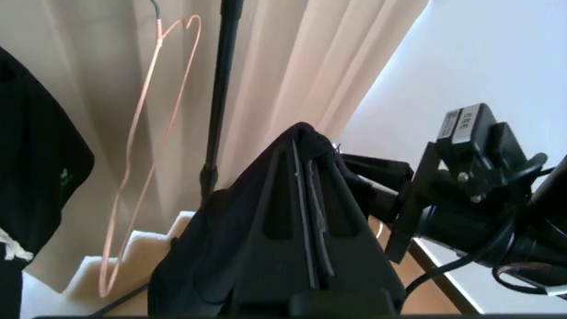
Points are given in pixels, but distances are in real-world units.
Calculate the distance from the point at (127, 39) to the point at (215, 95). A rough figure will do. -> approx 255 millimeters
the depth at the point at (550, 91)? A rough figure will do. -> It's about 894 millimeters away.
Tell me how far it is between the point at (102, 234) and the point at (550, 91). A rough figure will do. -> Estimated: 1529 millimeters.
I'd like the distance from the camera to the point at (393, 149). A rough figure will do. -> Looks like 1412 millimeters.
